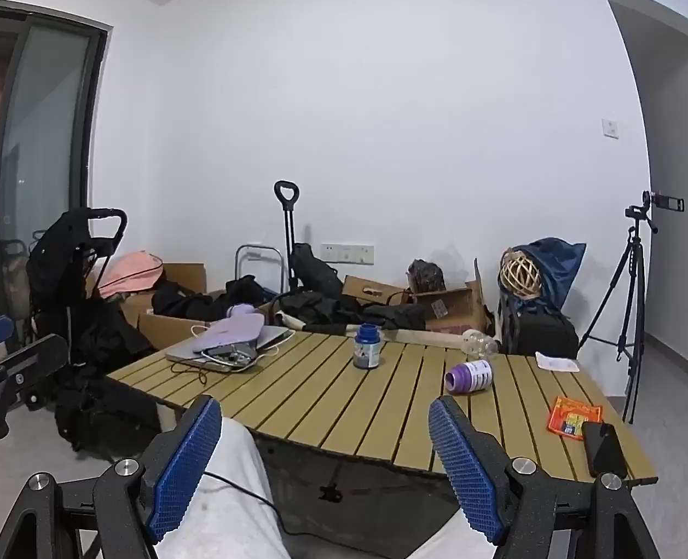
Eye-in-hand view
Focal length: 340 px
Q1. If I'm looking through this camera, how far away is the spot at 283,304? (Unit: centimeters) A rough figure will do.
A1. roughly 119 centimeters

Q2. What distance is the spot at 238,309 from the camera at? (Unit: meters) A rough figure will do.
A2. roughly 1.01 meters

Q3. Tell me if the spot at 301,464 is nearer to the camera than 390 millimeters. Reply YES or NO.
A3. NO

